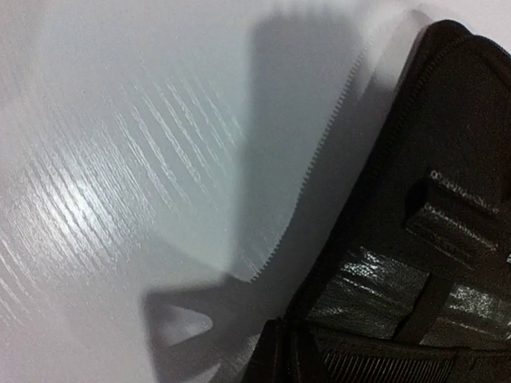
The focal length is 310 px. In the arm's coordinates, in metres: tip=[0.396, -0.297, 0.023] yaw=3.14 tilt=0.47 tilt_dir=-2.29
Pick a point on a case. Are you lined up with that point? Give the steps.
Case: at (463, 129)
Spot straight below the gripper: (277, 324)
Offset right in the picture ≈ 0.067 m
Offset up in the picture ≈ 0.065 m
Picture right, in the arm's axes = (cos(yaw), sin(yaw)) = (cos(3.14), sin(3.14)) = (-1.000, 0.002)
Picture up, in the arm's axes = (-sin(yaw), cos(yaw)) = (-0.002, -1.000)
Move = offset right · picture right + offset up · picture up = 0.067 · (-1.000, 0.002) + 0.065 · (-0.002, -1.000) = (-0.067, -0.065) m
Target = tip + move = (0.396, -0.297) + (-0.067, -0.065) = (0.329, -0.362) m
Length of the move = √((-0.067)² + (-0.065)²) = 0.093 m
Lined up (within 0.02 m)? 0.093 ≥ 0.02, so no
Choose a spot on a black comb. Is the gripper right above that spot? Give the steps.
Black comb: at (390, 369)
Spot straight below the gripper: (277, 324)
Offset right in the picture ≈ 0.042 m
Offset up in the picture ≈ -0.027 m
Picture right, in the arm's axes = (cos(yaw), sin(yaw)) = (cos(3.14), sin(3.14)) = (-1.000, 0.002)
Picture up, in the arm's axes = (-sin(yaw), cos(yaw)) = (-0.002, -1.000)
Move = offset right · picture right + offset up · picture up = 0.042 · (-1.000, 0.002) + (-0.027) · (-0.002, -1.000) = (-0.042, 0.027) m
Target = tip + move = (0.396, -0.297) + (-0.042, 0.027) = (0.354, -0.270) m
Length of the move = √((-0.042)² + 0.027²) = 0.050 m
Lined up (within 0.02 m)? 0.050 ≥ 0.02, so no
